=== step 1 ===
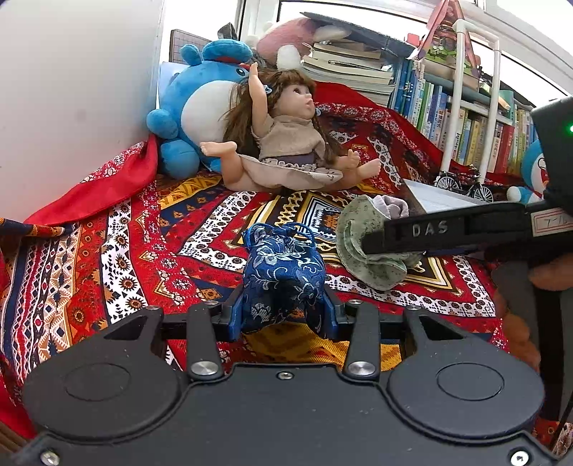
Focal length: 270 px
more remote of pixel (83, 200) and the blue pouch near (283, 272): pixel (83, 200)
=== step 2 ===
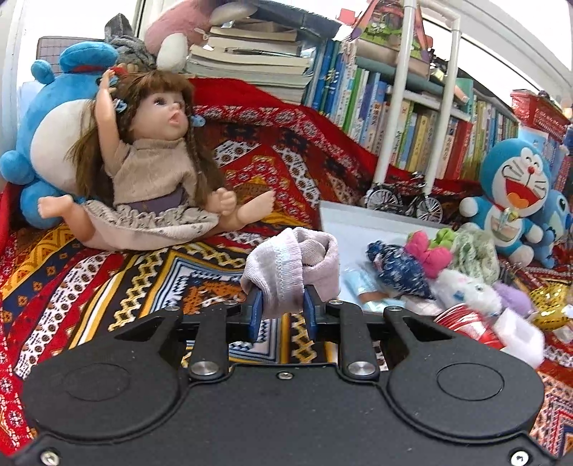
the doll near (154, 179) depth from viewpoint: 10.1 inches
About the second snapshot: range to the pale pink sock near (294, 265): 5.3 inches
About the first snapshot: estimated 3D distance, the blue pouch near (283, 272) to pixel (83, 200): 10.7 inches
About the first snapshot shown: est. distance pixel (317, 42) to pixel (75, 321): 24.8 inches
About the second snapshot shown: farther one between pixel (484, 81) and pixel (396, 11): pixel (484, 81)
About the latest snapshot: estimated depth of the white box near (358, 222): 16.2 inches
